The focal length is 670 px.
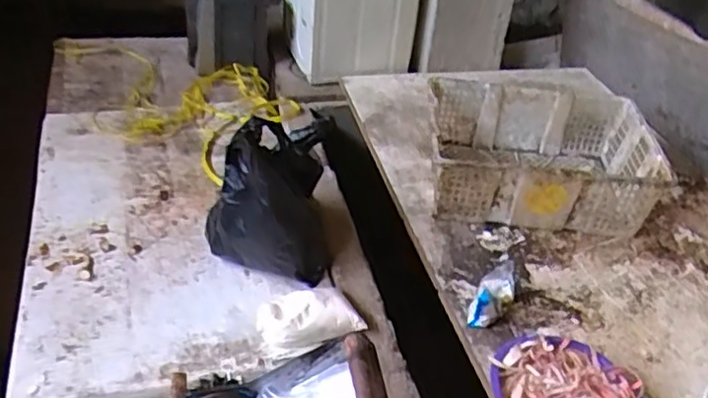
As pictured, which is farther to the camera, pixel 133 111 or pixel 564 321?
pixel 133 111

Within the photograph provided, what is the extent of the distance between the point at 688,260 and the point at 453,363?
704mm

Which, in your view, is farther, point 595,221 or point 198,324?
point 595,221

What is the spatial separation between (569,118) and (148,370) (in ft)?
3.612

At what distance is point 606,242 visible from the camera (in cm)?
139.6

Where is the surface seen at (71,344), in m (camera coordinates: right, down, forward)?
(-0.455, 0.234, 1.081)

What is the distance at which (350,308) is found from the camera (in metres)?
1.157

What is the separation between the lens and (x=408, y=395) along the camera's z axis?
1.054 meters

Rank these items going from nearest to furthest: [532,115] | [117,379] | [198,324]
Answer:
[117,379] → [198,324] → [532,115]

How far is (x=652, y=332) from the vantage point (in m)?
1.196

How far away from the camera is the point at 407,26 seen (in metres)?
1.885

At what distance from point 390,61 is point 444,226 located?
714 millimetres

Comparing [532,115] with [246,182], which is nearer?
[246,182]

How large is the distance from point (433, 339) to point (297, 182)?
774 millimetres

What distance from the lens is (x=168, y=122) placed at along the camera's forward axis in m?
1.620

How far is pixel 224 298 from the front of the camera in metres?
1.199

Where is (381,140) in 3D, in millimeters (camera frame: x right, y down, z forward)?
(67, -145, 1654)

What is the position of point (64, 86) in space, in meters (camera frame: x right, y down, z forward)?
(-0.782, -0.305, 1.814)

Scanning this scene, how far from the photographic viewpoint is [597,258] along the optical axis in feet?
4.431

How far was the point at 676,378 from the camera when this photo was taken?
44.09 inches

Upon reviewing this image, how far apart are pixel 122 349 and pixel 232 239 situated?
256 millimetres

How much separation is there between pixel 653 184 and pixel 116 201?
1071 mm

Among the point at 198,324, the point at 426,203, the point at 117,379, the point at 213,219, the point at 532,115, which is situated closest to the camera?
the point at 117,379
